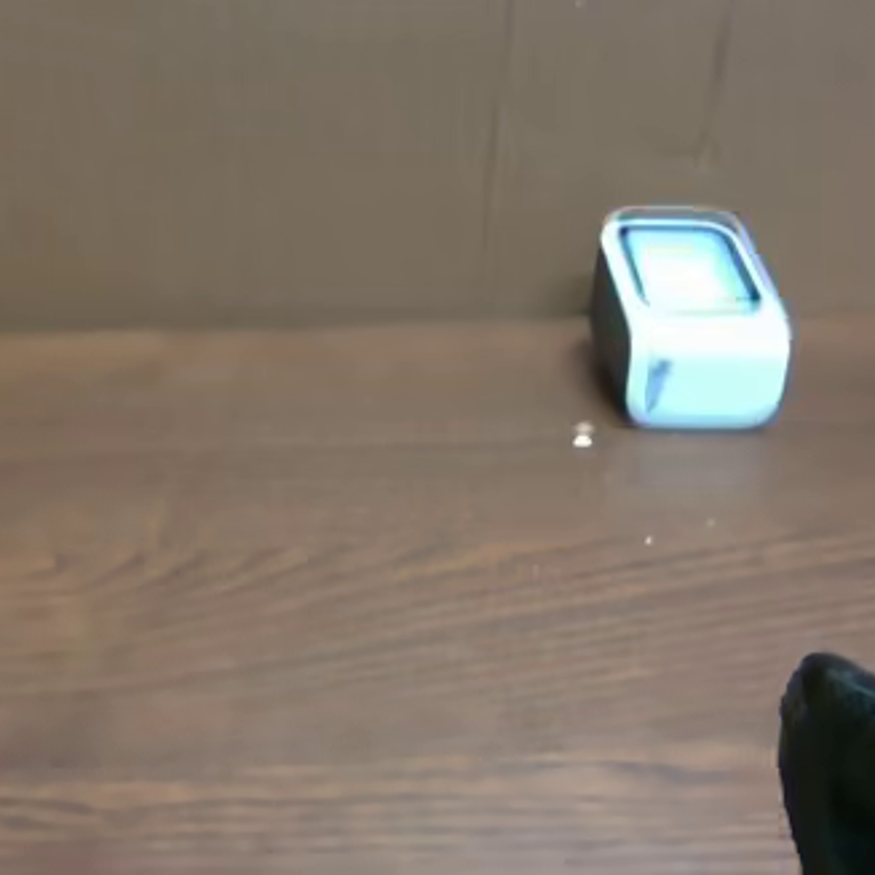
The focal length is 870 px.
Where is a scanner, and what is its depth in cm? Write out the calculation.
Location: (691, 319)
Opposite edges: (590, 318), (788, 318)
Span in pixels = 788 − 590 = 198 px
Physical span ≈ 11.1 cm
Distance = focal length × physical span ÷ span in pixels = 870 × 11.1 ÷ 198 = 48.8 cm
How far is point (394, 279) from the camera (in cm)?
62.9
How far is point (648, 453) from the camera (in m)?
0.479
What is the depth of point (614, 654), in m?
0.348
